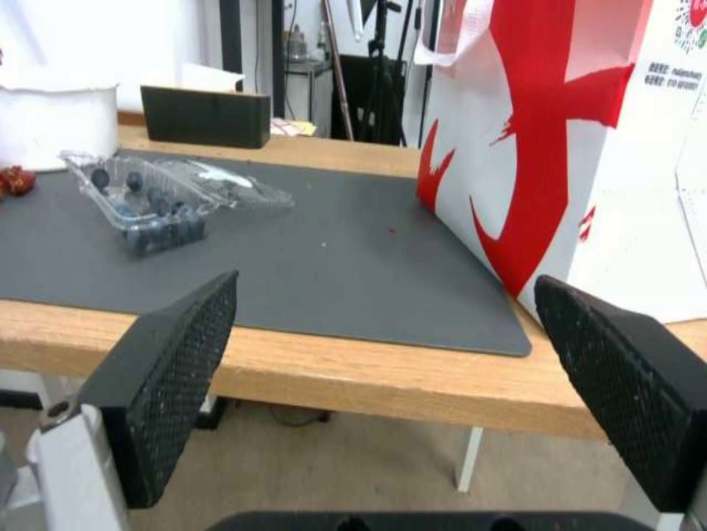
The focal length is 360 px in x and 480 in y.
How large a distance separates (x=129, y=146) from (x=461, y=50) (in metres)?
0.632

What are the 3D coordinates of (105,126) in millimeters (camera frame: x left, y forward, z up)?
(397, 564, 170)

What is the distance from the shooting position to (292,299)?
313mm

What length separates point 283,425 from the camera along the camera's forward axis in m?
1.231

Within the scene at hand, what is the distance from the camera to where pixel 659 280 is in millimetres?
287

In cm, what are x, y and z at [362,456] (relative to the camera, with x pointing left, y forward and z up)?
(-2.2, 116.7, -45.4)

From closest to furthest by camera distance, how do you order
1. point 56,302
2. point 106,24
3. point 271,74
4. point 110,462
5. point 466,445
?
point 110,462
point 56,302
point 106,24
point 466,445
point 271,74

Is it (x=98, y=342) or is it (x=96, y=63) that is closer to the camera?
(x=98, y=342)

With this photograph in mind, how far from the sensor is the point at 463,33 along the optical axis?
0.288 meters

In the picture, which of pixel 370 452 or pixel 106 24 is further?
pixel 370 452

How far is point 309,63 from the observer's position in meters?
1.855

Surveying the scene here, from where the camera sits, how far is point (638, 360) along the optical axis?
0.259 feet

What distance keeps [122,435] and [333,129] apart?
112.29 inches

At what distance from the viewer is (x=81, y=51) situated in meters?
0.827

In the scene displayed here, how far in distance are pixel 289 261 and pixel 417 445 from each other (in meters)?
0.993

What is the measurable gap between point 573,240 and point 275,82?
4.390ft

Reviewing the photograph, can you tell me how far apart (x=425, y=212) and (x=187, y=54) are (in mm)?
713

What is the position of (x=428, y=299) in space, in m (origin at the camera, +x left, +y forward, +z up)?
(-0.065, 0.325, -0.020)

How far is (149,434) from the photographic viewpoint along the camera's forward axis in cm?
7.5

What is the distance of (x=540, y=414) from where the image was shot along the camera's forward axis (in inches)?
9.17

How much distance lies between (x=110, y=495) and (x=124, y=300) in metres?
0.282

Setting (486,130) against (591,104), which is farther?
(486,130)

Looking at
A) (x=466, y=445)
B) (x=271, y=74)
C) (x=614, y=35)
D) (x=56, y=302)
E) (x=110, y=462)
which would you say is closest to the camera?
(x=110, y=462)
